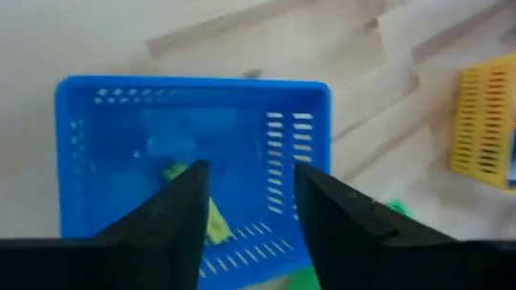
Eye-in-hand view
> Could you check if the blue basket at (139, 122) is to the left or right of the yellow basket at (486, 126) in this image?
Left
> Does the blue basket at (139, 122) lie closer to the camera than the yellow basket at (486, 126), or farther from it?
Closer
